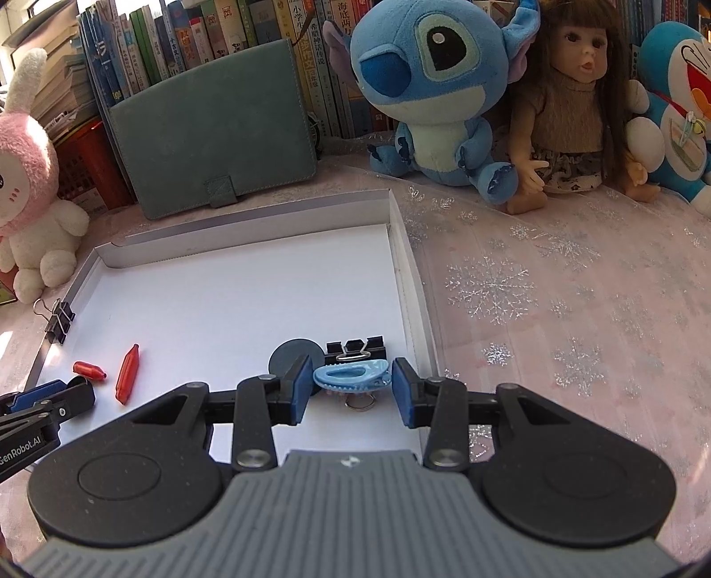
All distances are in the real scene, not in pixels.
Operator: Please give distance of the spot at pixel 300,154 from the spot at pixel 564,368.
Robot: About 11.5 in.
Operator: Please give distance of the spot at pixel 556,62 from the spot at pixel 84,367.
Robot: About 18.7 in.
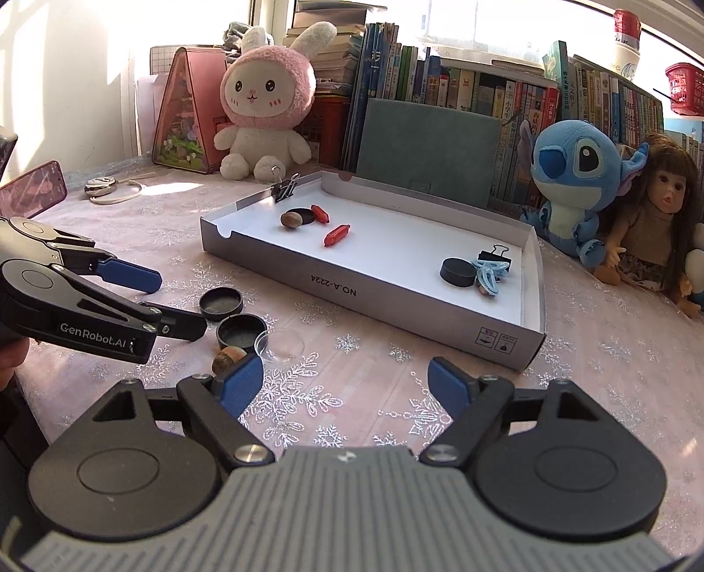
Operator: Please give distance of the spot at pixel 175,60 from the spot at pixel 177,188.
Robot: About 10.7 in.
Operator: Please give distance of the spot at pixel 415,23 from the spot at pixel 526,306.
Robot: About 29.1 in.
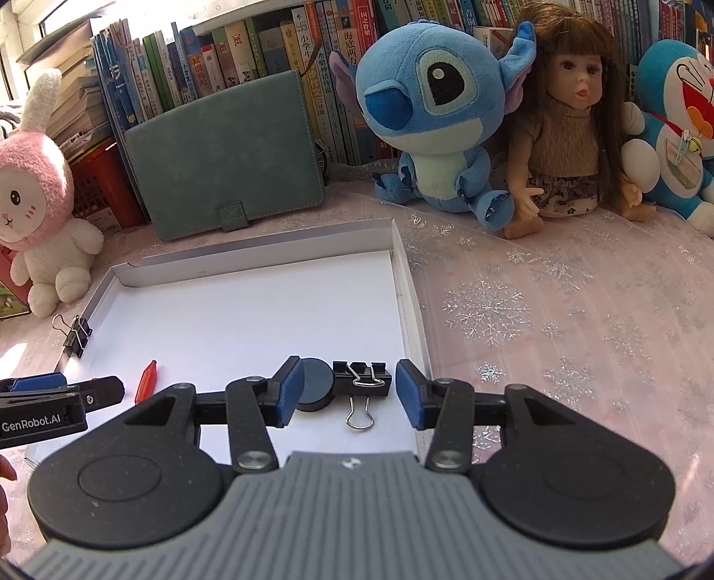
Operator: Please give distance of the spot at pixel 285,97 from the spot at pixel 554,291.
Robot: About 11.9 in.
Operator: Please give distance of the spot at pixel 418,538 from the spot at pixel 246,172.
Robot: About 13.8 in.
